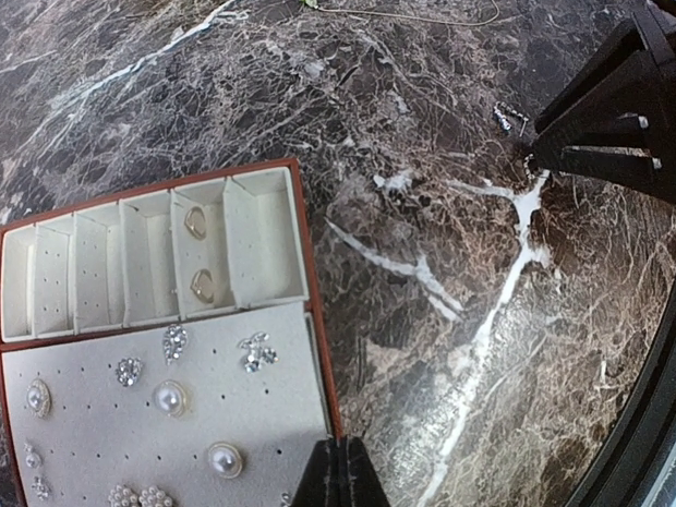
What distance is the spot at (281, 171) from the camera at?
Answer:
I'd say 5.8 in.
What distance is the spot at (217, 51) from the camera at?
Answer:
I'd say 7.4 in.
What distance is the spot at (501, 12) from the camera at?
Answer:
I'd say 8.3 in.
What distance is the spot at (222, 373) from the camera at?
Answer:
I'd say 4.3 in.
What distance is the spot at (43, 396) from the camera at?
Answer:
I'd say 4.2 in.
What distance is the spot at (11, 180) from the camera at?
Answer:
I'd say 6.4 in.
